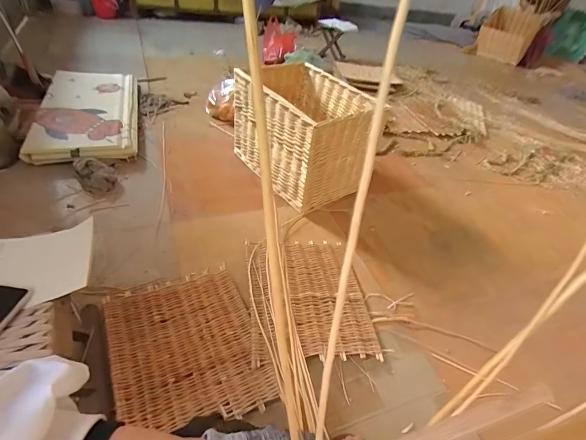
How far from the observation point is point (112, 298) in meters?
0.904

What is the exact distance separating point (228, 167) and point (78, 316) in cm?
86.3

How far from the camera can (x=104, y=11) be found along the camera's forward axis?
87.32 inches

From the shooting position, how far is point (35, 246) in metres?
0.642

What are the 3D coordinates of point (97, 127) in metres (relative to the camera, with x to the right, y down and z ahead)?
(-0.762, -0.363, 1.330)

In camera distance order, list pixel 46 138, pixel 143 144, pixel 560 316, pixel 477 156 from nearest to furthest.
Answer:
pixel 560 316 < pixel 46 138 < pixel 143 144 < pixel 477 156

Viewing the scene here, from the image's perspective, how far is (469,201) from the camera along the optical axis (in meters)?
1.431

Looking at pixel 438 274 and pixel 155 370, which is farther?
pixel 438 274

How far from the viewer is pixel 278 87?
1.466 metres

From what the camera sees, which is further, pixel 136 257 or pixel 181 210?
pixel 181 210

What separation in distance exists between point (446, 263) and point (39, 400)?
1.130m

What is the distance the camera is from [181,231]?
1.132 m

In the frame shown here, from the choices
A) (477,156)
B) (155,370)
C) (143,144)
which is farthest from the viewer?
(477,156)

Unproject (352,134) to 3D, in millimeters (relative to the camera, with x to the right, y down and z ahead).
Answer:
(206, -296, 1172)

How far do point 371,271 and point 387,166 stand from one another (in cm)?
64.2

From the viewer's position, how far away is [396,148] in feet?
5.516

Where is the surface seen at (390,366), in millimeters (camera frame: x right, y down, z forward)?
(255, 382, 887)

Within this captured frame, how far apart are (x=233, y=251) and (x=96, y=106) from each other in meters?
1.029

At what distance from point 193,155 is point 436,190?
1075 millimetres

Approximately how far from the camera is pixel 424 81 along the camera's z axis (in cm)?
234.9

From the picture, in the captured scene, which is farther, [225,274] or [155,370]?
[225,274]

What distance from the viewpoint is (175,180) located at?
1495 millimetres

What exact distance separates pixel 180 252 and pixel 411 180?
1.028 m
